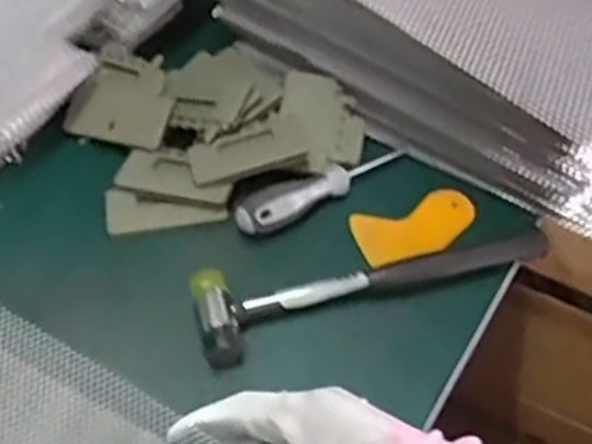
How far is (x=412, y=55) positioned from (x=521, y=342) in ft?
0.851

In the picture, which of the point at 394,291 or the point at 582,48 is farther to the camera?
the point at 582,48

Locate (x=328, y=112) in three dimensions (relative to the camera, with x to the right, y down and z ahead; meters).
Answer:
(0.026, -0.083, 0.613)

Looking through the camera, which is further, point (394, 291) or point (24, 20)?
point (24, 20)

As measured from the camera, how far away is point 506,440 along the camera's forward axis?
72.4cm

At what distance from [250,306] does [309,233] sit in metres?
0.100

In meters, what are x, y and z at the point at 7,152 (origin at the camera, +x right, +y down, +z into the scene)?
(-0.215, -0.051, 0.612)

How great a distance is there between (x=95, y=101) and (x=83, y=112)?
1.3 cm

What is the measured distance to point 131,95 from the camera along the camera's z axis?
63.5 centimetres

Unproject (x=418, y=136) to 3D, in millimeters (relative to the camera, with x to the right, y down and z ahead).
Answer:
(94, -65, 604)

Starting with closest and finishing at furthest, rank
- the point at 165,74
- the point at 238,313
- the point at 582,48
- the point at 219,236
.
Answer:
the point at 238,313 → the point at 219,236 → the point at 165,74 → the point at 582,48

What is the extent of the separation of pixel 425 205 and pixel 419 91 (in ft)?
0.270

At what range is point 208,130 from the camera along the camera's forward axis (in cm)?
59.7

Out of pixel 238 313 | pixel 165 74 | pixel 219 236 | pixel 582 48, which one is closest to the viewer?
pixel 238 313

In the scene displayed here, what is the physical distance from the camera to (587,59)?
0.754 metres

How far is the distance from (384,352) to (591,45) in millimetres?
388

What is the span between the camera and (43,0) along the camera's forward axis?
0.626 meters

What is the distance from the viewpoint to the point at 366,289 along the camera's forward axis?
528 mm

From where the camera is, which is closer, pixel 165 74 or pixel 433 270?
pixel 433 270

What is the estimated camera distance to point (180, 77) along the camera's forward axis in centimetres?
63.6

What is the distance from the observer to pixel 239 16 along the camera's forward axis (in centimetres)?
65.6

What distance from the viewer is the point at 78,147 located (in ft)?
2.076

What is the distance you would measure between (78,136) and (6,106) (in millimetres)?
66
